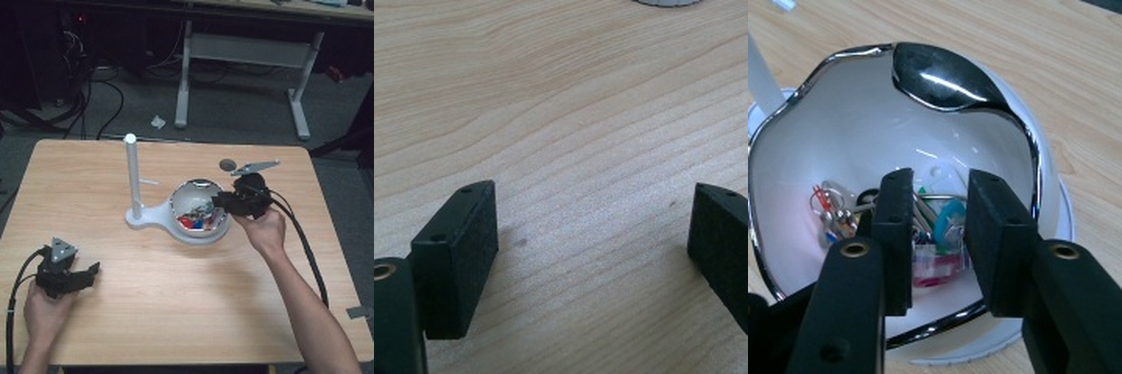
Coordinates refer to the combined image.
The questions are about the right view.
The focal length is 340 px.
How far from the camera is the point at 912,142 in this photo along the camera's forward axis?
0.605 ft

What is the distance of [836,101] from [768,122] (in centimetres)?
3.3

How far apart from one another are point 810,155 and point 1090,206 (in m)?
0.173

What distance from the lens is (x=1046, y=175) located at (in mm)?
116

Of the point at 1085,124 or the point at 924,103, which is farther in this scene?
the point at 1085,124

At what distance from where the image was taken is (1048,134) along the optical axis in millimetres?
251

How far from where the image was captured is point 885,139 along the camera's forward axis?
18.6 centimetres

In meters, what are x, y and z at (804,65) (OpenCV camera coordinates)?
(-0.119, -0.111, 0.301)

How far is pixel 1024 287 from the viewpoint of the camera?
0.261 ft

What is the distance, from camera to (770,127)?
0.502 ft

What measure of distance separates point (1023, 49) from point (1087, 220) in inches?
6.38

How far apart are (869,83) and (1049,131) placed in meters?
0.147

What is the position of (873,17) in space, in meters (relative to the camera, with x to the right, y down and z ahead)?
(-0.061, -0.167, 0.330)

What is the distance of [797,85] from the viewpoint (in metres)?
0.291

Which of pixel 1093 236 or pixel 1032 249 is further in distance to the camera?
pixel 1093 236

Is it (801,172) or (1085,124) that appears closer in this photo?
(801,172)

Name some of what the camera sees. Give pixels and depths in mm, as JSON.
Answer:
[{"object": "white bowl", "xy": [817, 147], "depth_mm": 173}]

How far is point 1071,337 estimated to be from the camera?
2.24 inches
